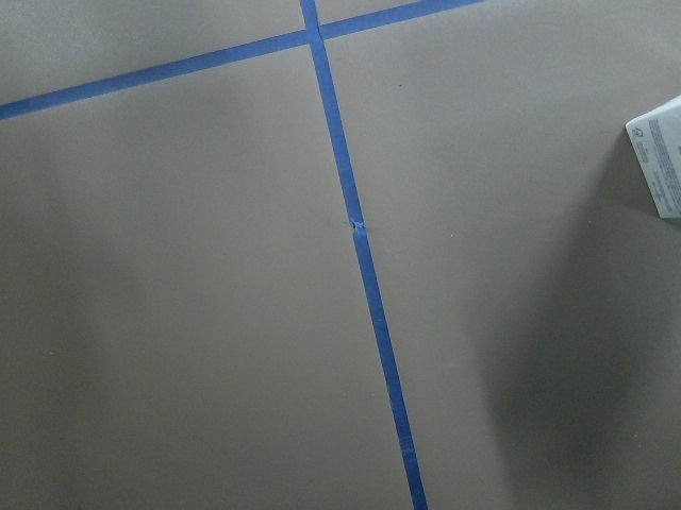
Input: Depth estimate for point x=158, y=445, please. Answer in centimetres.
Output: 36 centimetres
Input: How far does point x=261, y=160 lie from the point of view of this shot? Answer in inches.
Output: 13 inches
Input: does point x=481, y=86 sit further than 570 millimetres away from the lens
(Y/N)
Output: N
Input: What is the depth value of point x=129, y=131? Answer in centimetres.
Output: 34 centimetres
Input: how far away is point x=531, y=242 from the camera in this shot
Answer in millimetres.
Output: 340 millimetres
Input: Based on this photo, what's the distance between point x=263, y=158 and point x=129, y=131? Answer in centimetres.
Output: 9 centimetres
